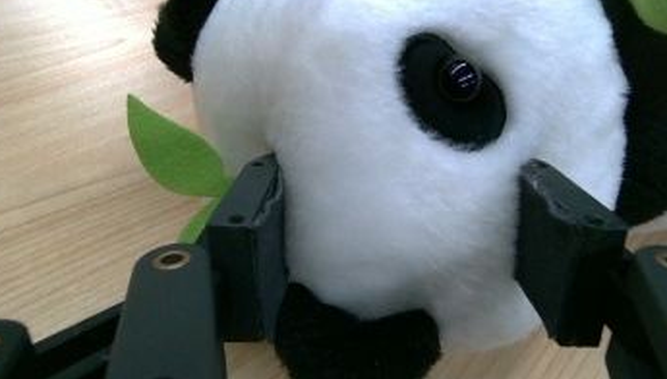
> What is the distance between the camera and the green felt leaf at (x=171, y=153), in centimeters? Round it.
about 12 centimeters
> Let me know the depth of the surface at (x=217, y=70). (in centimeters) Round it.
about 10 centimeters
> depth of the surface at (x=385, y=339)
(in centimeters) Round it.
about 8 centimeters
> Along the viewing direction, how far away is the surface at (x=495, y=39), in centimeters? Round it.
about 8 centimeters
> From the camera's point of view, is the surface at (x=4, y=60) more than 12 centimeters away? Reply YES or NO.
YES
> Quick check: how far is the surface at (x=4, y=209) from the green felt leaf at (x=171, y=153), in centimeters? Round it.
about 7 centimeters
